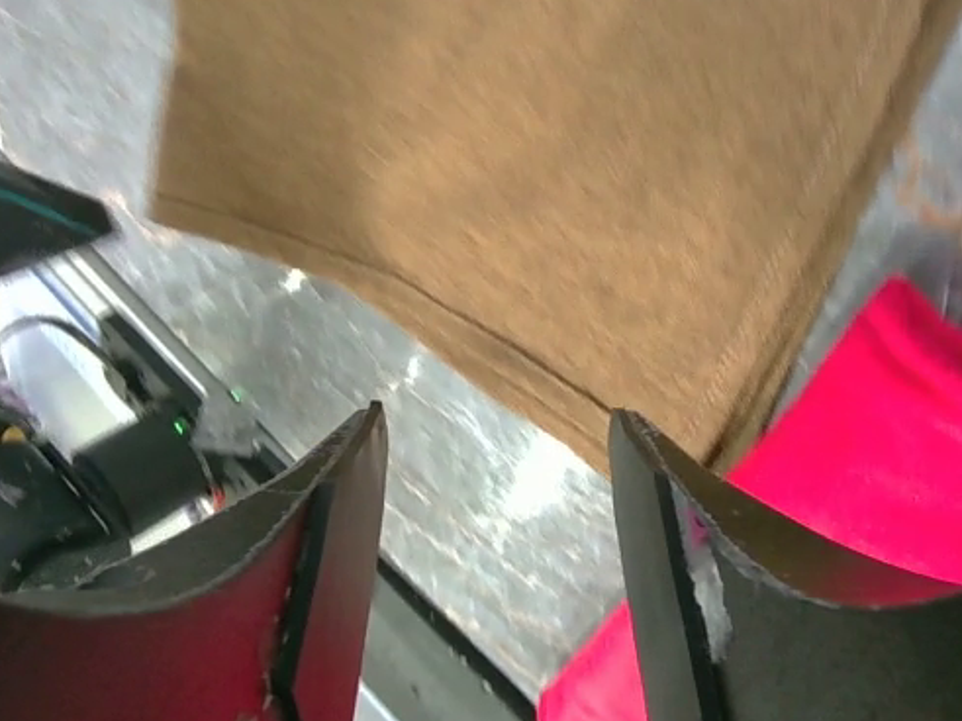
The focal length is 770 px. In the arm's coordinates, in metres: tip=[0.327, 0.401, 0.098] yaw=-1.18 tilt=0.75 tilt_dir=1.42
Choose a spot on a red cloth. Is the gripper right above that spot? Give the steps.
Red cloth: pixel (935, 453)
Where the gripper would land: (696, 271)
Gap right in the picture ≈ 0.069 m
Gap up in the picture ≈ -0.012 m
Picture right, in the arm's axes = (cos(yaw), sin(yaw)) = (cos(-1.18), sin(-1.18)) = (0.381, -0.925)
Picture up, in the arm's axes = (-sin(yaw), cos(yaw)) = (0.925, 0.381)
Move = gap right · picture right + gap up · picture up = 0.069 · (0.381, -0.925) + (-0.012) · (0.925, 0.381) = (0.015, -0.068) m
Target = tip + move = (0.327, 0.401) + (0.015, -0.068) = (0.342, 0.333) m
Length of the move = √(0.015² + (-0.068)²) = 0.070 m
Lined up (within 0.02 m)? 0.070 ≥ 0.02, so no
